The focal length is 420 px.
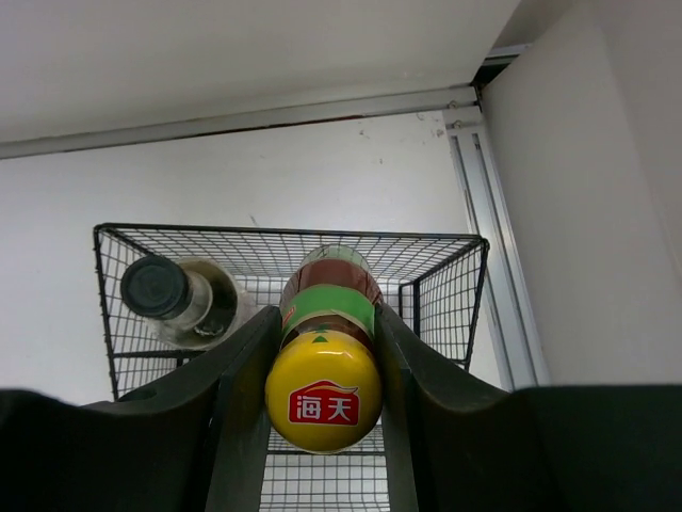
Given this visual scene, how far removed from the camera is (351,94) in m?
0.551

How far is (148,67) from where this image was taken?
437 mm

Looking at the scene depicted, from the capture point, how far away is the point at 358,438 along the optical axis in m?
0.107

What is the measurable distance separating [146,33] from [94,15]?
0.143ft

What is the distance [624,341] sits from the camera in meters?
0.430

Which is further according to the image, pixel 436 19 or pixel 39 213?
pixel 39 213

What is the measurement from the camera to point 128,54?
0.414 metres

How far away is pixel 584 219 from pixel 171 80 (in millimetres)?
484

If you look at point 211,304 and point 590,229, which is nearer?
point 211,304

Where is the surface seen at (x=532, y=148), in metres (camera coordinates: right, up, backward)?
(0.241, 0.140, -0.534)

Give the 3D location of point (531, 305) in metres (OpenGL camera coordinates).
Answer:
(0.241, -0.060, -0.538)

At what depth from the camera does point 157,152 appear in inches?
20.43

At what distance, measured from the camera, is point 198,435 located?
0.065m

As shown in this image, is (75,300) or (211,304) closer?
(211,304)

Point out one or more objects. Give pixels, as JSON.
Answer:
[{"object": "metal rail", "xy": [492, 268]}]

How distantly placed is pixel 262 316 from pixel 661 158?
0.416 metres

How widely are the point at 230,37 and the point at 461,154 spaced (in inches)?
12.60

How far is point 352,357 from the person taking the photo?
106 millimetres
